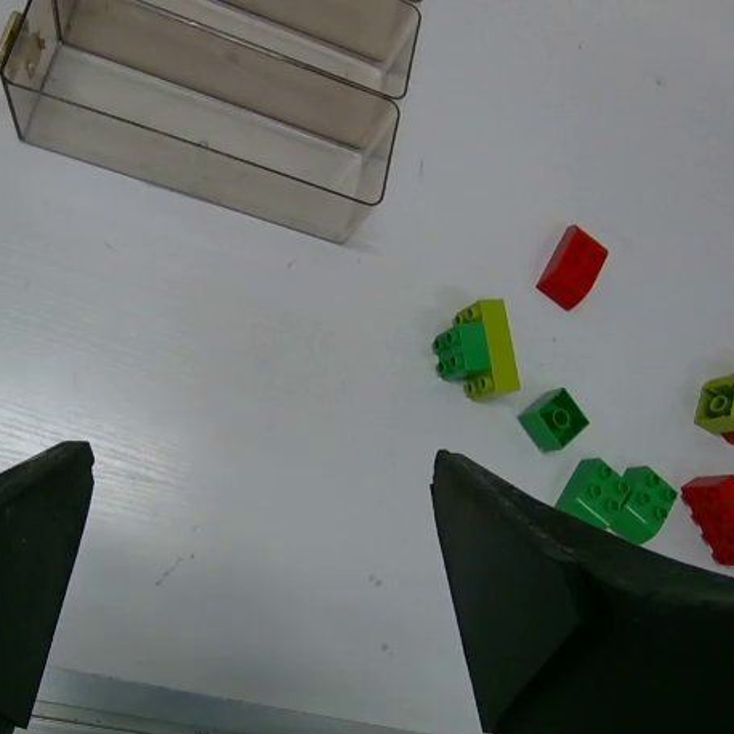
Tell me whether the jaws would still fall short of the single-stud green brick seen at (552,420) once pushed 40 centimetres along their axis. no
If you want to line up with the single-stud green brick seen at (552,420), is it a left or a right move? right
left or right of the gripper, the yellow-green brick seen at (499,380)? right
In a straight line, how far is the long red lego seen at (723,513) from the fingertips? 43.7 centimetres
